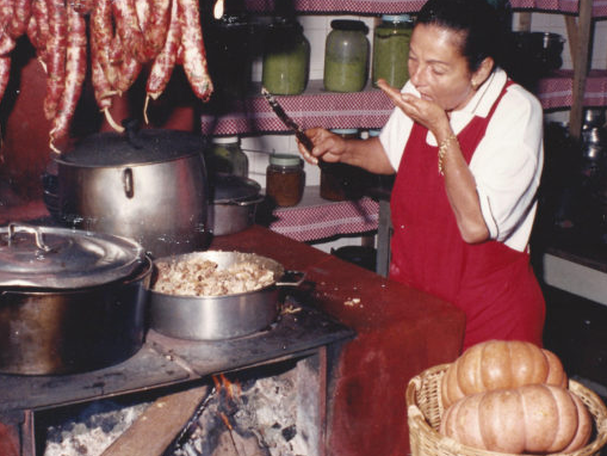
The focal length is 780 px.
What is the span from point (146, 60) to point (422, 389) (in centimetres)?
113

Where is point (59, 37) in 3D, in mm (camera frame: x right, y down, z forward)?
(-750, -583, 2333)

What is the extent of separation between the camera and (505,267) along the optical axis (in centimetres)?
282

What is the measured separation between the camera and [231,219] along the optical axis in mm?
3003

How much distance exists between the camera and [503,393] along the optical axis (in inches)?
69.5

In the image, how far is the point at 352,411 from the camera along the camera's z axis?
2234 millimetres

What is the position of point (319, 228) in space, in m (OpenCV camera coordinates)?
(0.09, 0.00, 4.66)

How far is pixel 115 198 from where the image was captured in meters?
2.26

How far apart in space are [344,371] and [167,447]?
0.52 m

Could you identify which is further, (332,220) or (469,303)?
(332,220)

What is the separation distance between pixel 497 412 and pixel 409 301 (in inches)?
30.5

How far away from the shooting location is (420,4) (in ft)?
15.6

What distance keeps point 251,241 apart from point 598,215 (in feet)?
5.24

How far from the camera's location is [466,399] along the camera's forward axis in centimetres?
182

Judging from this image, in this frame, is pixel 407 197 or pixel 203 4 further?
pixel 203 4

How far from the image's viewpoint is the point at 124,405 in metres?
2.36

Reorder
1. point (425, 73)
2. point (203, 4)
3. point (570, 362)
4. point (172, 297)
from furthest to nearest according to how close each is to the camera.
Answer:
point (570, 362) → point (203, 4) → point (425, 73) → point (172, 297)

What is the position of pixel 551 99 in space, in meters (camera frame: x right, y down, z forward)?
(1.71, -0.89, 5.50)

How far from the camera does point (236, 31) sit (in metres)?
4.43

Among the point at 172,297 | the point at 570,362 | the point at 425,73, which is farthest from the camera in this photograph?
the point at 570,362

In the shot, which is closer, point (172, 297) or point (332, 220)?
point (172, 297)

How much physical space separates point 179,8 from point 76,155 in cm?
58

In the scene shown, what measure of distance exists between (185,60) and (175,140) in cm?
48
